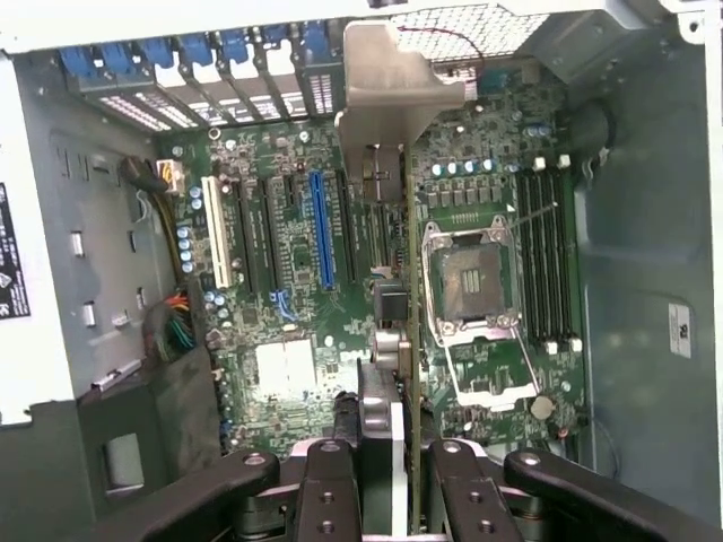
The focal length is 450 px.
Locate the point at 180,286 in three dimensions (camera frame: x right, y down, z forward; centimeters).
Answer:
(-13.8, 0.8, 33.9)

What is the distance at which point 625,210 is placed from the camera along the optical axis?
0.973ft

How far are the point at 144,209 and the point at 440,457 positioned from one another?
0.284m

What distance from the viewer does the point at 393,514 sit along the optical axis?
0.111 meters

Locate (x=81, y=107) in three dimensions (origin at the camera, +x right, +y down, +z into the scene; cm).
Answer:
(-15.9, -9.6, 25.1)

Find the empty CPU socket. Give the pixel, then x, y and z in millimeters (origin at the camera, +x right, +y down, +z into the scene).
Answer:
(468, 283), at (88, 6, 363)

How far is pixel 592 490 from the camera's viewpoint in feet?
0.286

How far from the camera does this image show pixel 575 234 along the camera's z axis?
1.194ft

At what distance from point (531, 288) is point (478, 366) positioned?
0.078m

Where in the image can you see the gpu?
(409, 329)

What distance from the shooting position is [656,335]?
27.7cm

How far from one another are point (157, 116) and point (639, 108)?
0.310m

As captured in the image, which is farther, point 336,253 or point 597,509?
point 336,253

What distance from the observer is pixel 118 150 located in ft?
0.950

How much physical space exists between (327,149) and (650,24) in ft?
0.715

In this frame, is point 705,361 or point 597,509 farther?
point 705,361

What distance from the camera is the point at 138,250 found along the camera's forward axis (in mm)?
304

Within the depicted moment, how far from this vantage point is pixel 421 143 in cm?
35.4

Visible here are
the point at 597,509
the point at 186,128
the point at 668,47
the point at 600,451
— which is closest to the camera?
the point at 597,509
